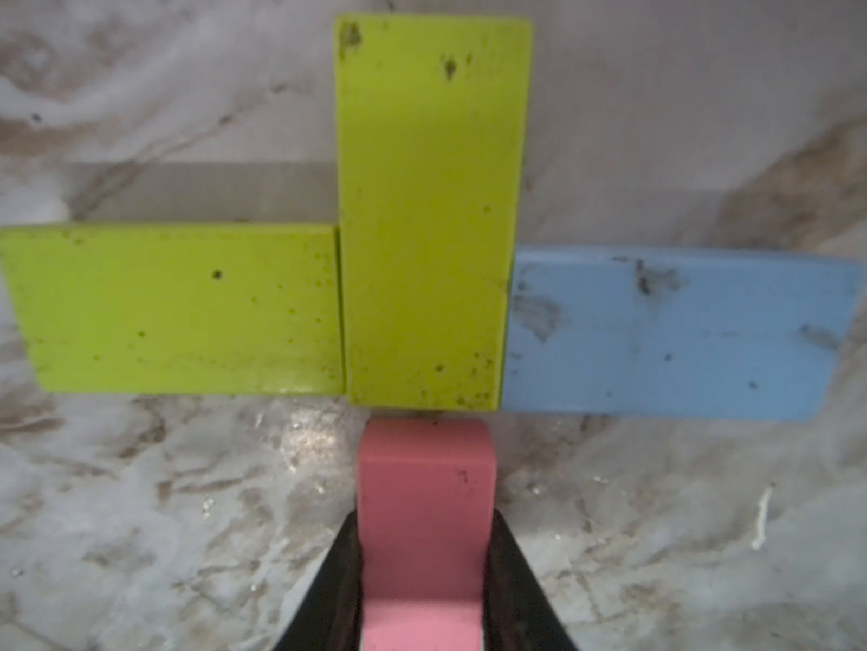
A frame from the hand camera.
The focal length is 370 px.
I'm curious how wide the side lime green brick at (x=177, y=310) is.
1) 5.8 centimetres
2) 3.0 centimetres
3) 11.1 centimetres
2
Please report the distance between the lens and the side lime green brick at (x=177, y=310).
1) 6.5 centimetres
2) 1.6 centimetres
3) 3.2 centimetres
1
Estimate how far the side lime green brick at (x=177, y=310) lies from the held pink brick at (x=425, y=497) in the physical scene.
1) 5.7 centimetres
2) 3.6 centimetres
1
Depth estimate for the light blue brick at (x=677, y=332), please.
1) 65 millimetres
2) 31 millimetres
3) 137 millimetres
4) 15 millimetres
1
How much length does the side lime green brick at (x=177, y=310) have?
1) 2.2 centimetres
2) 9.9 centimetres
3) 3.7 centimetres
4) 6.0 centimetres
4
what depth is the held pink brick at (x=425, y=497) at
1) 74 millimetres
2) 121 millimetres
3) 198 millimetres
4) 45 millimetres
1
